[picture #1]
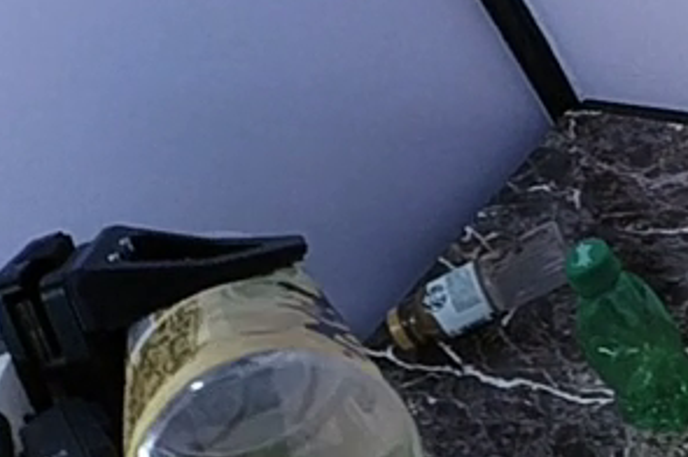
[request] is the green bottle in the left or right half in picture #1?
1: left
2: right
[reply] 2
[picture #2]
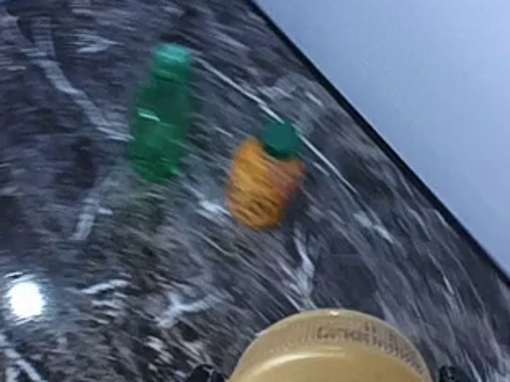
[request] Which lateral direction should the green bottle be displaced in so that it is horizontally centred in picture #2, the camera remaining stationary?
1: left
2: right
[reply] 2
